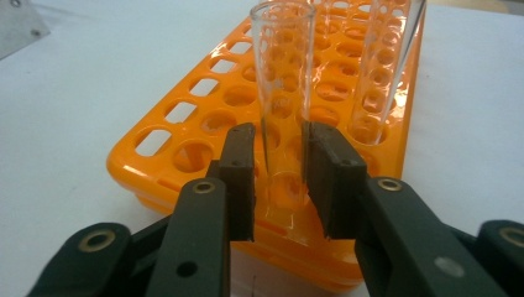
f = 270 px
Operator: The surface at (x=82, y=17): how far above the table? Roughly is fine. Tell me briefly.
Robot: Relative to the table, the height of the surface at (x=82, y=17) is 0 centimetres.
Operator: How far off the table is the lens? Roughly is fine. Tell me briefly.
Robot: The lens's height over the table is 14 centimetres.
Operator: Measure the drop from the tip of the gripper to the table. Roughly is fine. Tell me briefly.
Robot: The fingertips are 5 centimetres off the table.
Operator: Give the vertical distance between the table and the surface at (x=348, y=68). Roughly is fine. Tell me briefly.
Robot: Measured up from the table, the surface at (x=348, y=68) is at 5 centimetres.
